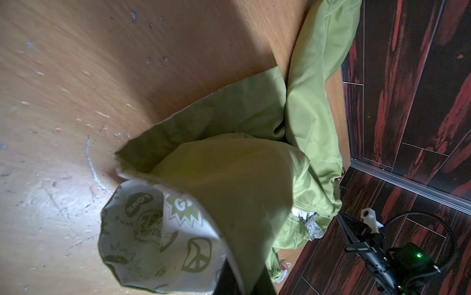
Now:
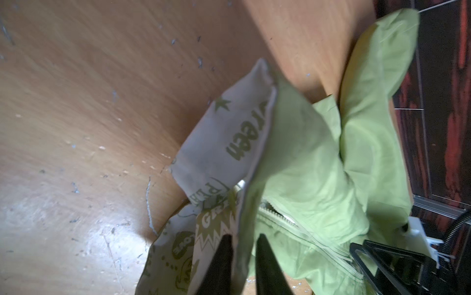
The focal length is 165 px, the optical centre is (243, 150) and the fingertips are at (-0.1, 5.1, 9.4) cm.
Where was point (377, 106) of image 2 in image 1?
[315, 79]
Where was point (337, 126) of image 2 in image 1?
[283, 95]
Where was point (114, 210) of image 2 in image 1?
[52, 165]
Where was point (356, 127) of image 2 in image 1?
[298, 98]
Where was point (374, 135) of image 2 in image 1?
[312, 106]
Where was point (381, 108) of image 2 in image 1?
[319, 81]
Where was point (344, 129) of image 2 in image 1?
[287, 98]
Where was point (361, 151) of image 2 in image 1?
[300, 119]
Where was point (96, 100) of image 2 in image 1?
[6, 50]
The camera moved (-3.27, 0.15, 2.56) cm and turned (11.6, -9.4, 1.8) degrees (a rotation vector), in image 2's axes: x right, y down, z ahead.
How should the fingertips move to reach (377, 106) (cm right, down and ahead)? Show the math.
Same point in image 1: (315, 79)
Lens distortion: small
Without the rotation = (315, 79) rotated by (-11.6, 9.4, -1.8) degrees = (342, 109)
Parallax in x = 342 - 377 = -35 px
Pixels from centre = 342 - 243 = 99 px
Depth = (focal length × move right - pixels from centre × move ahead) / parallax = (165 × (-3.27) - 99 × 2.56) / (-35) = (-539.55 - 253.44) / (-35) = -792.99 / (-35) = 22.7 cm
Right of the camera ≈ 18.4 cm
Down from the camera ≈ -5.7 cm
Offset = (right, down, depth) - fingertips = (18.4, -5.7, 22.7) - (-0.1, 5.1, 9.4) = (18.5, -10.8, 13.3) cm
Would the fingertips close on that exact spot? no
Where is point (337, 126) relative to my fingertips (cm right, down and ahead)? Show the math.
Same point in image 1: (283, 95)
Lens distortion: small
Without the rotation = (283, 95) rotated by (-11.6, 9.4, -1.8) degrees = (309, 127)
Parallax in x = 309 - 337 = -28 px
Pixels from centre = 309 - 243 = 66 px
Depth = (focal length × move right - pixels from centre × move ahead) / parallax = (165 × (-3.27) - 66 × 2.56) / (-28) = (-539.55 - 168.96) / (-28) = -708.51 / (-28) = 25.3 cm
Right of the camera ≈ 14.4 cm
Down from the camera ≈ -3.5 cm
Offset = (right, down, depth) - fingertips = (14.4, -3.5, 25.3) - (-0.1, 5.1, 9.4) = (14.5, -8.6, 15.9) cm
Would the fingertips close on that exact spot? no
